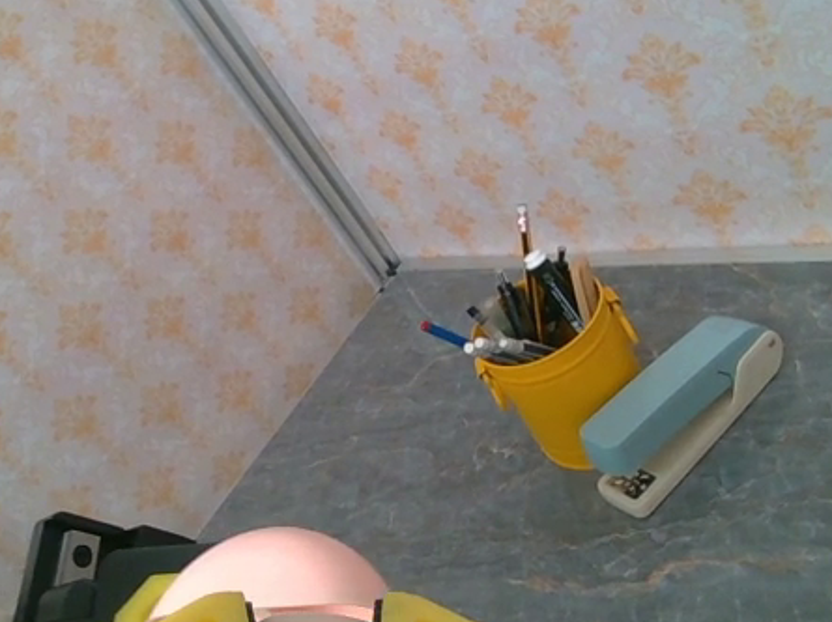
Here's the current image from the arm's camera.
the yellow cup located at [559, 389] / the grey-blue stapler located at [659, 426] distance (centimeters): 6.4
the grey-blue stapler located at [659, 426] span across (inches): 2.6
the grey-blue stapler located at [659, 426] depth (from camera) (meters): 0.456
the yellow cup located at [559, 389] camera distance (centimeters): 47.8
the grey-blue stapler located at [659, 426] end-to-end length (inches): 5.8
